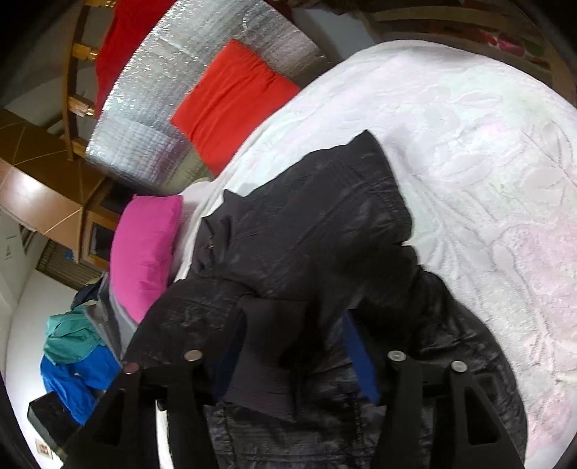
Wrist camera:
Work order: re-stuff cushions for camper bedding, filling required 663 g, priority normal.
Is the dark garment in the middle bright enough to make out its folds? Yes, there is enough light to see its folds and creases.
Camera-wise, the silver quilted foil panel at (144, 144) or the orange-red cushion at (231, 105), which is closer? orange-red cushion
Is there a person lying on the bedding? No, nobody is visible on the bedding.
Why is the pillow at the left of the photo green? The pillow at the left is not green; it is bright pink.
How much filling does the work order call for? 663 g
